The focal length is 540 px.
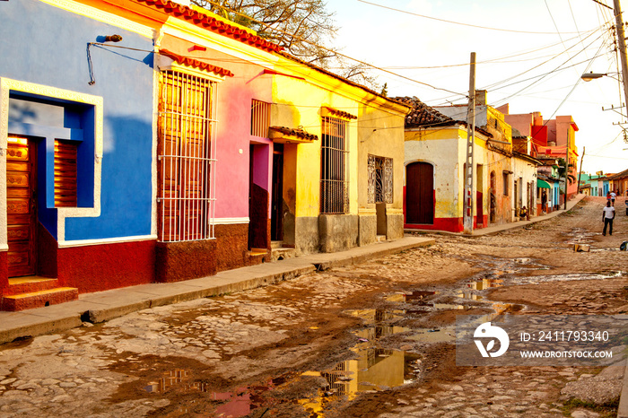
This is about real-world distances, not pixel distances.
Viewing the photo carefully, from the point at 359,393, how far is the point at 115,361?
2274 millimetres

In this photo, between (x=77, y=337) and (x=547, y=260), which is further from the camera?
(x=547, y=260)

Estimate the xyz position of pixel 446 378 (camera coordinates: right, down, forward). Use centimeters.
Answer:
(111, 142, 450)

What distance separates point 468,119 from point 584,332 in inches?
599

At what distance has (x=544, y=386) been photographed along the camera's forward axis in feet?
13.8

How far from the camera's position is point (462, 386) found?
14.1 ft

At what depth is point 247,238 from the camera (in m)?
10.3

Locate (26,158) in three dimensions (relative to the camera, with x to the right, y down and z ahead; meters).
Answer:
(-3.70, -0.65, 6.91)

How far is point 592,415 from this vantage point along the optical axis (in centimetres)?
353

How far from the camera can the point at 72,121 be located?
7352mm

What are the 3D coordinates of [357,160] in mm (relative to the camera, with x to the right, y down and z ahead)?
(1187, -1334, 14656)

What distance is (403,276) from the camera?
1075cm

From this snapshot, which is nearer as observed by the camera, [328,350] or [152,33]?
[328,350]

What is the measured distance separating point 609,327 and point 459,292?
3.16 metres

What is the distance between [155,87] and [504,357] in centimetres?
627

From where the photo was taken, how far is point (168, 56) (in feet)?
27.4

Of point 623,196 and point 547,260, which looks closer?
point 547,260

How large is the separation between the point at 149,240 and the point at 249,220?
306 centimetres

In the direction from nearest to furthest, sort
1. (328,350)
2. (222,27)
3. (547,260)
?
1. (328,350)
2. (222,27)
3. (547,260)

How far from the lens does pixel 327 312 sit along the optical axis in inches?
290

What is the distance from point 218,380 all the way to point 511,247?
14749 mm

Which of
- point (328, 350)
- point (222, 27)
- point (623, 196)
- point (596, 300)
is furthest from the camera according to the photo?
point (623, 196)

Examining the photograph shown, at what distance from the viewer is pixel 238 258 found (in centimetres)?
1007
